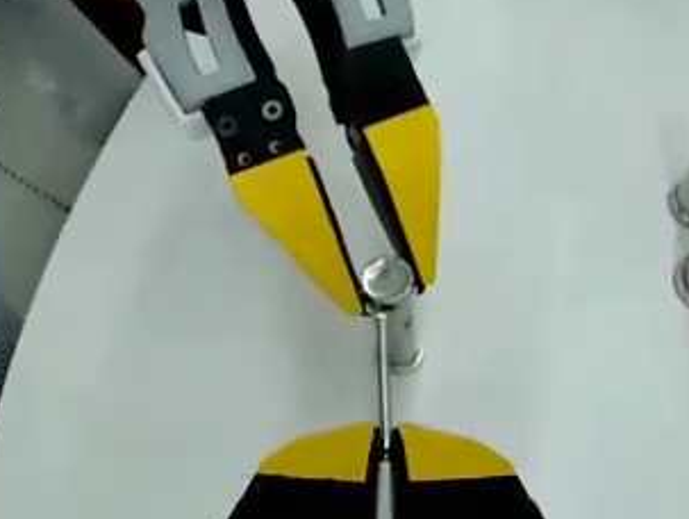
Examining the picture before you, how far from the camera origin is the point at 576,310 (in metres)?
0.176

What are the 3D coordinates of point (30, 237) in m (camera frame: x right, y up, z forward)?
(-0.200, 0.009, 0.262)

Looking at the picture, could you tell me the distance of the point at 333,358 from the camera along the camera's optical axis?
7.22 inches

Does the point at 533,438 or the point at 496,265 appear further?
the point at 496,265

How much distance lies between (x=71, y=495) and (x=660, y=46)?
41.1cm

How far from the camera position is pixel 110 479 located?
16.8 cm

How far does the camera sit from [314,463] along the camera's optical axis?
89 mm

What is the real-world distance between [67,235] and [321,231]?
186 mm

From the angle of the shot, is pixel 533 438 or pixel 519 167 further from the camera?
pixel 519 167

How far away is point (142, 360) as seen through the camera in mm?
193

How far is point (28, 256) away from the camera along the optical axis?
0.857 feet

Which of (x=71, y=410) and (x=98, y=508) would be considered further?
(x=71, y=410)

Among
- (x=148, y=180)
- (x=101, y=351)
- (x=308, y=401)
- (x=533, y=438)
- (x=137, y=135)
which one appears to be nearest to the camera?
(x=533, y=438)

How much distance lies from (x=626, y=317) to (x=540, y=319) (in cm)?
3.8

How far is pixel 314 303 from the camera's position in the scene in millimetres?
196

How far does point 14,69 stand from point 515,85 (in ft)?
0.988

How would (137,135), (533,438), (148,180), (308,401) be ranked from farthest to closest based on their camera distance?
(137,135)
(148,180)
(308,401)
(533,438)

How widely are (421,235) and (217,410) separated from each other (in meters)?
0.109

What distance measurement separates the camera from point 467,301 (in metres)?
0.186

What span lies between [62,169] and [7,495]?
0.203m

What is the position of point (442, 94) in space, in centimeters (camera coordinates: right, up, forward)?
(5.2, 8.8, 24.5)

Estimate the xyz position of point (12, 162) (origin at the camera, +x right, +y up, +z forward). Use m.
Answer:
(-0.210, 0.055, 0.248)

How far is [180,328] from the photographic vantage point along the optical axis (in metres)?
0.199
